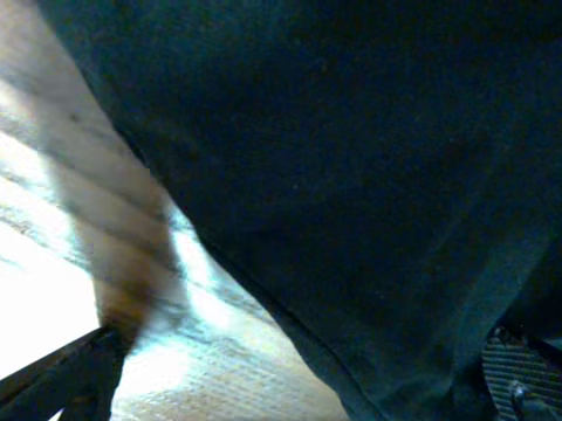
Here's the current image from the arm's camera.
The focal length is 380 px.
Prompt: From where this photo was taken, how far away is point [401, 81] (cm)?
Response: 6.6 cm

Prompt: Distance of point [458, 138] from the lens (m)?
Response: 0.069 m

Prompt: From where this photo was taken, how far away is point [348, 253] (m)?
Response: 0.083 m

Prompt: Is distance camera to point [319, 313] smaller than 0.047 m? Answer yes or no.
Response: no

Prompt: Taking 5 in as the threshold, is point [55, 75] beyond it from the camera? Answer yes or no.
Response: no

